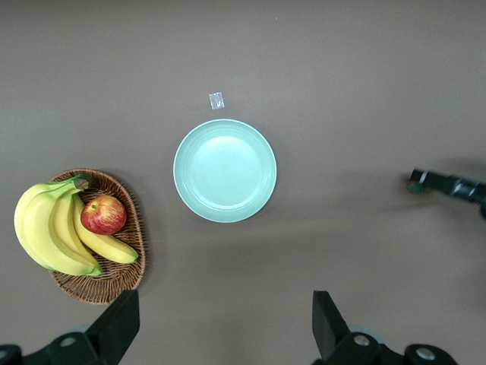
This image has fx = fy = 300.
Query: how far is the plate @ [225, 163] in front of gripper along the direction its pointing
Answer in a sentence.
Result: That'd be 42.0 centimetres.
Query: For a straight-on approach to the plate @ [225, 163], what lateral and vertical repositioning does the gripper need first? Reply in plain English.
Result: 3.0 centimetres to the left and 6.9 centimetres up, then it's aligned.
